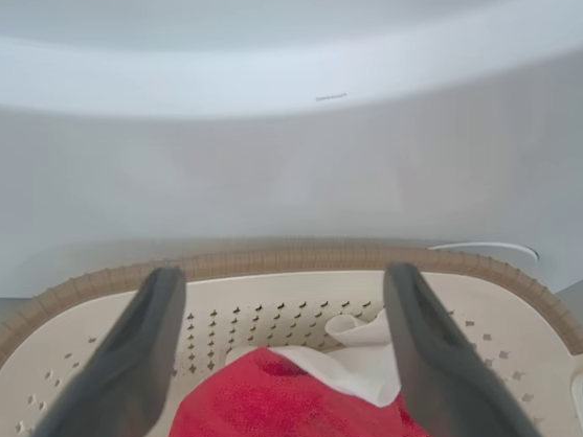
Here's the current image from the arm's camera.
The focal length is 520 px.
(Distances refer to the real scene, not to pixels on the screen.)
Operator: Calculate the distance from point x=463, y=245 to point x=183, y=107.
Robot: It comes to 17.7 centimetres.
Operator: Quick one: depth of point x=183, y=107?
Robot: Point x=183, y=107 sits about 17.0 centimetres away.
Operator: depth check: point x=463, y=245 vs point x=453, y=74, which is farther
Robot: My answer is point x=463, y=245.
Operator: Farther one, point x=408, y=52 or point x=538, y=400?
Robot: The farther one is point x=538, y=400.
Operator: Need depth of point x=366, y=39 from the camera.
Robot: 15.7 centimetres from the camera.
